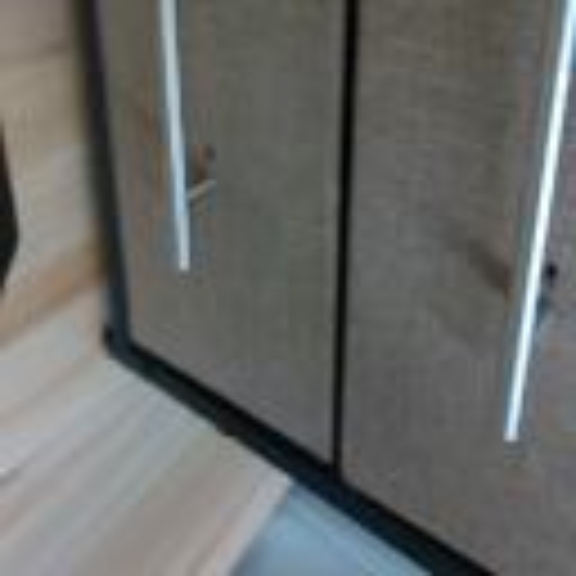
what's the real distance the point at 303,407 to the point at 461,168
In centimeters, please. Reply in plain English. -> That's roughly 17.2 cm.
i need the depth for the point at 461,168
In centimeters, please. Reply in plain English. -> 26.8 cm.
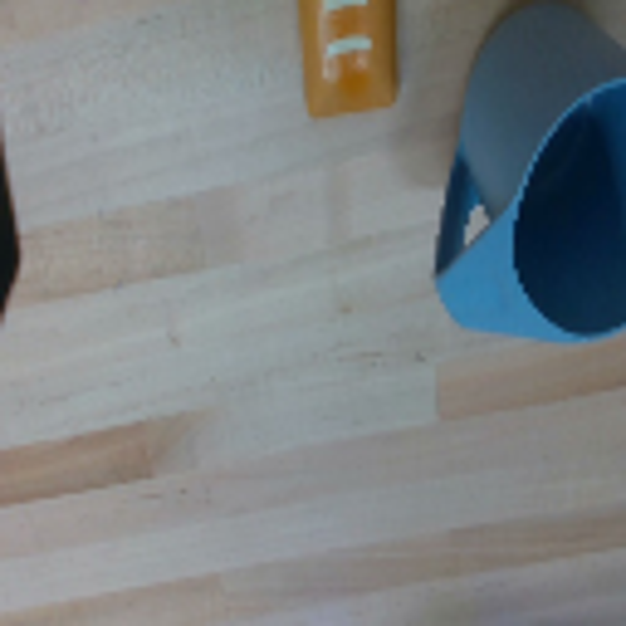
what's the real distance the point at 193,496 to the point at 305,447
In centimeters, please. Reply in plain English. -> That's roughly 8.8 cm.
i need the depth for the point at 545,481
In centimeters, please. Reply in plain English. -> 43.1 cm.
